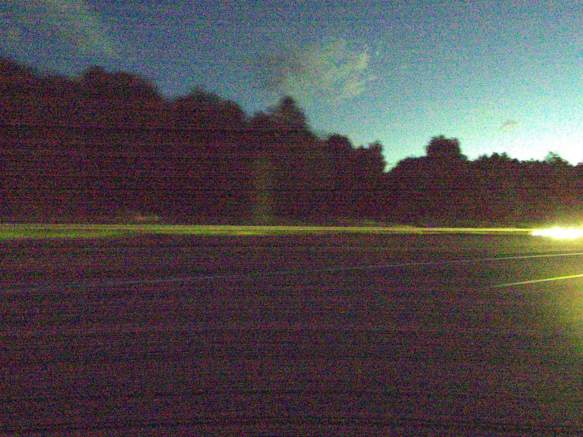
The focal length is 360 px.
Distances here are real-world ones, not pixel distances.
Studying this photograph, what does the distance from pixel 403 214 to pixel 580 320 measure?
60.0 metres

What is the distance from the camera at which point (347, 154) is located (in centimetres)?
7973

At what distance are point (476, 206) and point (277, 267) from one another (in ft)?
236

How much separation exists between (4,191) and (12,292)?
49.4 metres

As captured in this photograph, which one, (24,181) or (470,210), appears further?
(470,210)

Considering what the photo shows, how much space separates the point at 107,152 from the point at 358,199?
4670cm

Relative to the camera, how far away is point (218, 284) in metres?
7.88

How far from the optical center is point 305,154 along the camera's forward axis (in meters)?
55.8

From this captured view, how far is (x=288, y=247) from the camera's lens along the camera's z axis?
11.4 metres

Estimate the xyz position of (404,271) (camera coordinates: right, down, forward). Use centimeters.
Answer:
(325, 148, 1032)

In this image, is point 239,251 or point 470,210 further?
point 470,210

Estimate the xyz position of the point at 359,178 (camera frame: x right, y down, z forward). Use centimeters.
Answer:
(1394, -791, 7342)

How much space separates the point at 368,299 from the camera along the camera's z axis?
6738 millimetres

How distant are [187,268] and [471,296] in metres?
6.80

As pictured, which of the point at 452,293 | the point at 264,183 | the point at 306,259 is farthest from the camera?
the point at 264,183

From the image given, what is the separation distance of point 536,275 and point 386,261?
439cm

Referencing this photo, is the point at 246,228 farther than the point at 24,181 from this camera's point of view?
No

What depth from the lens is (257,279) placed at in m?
8.54

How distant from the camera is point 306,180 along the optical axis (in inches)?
2283

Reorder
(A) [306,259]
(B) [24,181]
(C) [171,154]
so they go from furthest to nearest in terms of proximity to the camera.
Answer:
(C) [171,154], (B) [24,181], (A) [306,259]

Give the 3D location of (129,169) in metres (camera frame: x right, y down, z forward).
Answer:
(-21.98, -6.43, 48.62)

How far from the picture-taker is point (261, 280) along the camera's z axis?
8391 millimetres

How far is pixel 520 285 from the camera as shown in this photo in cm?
858
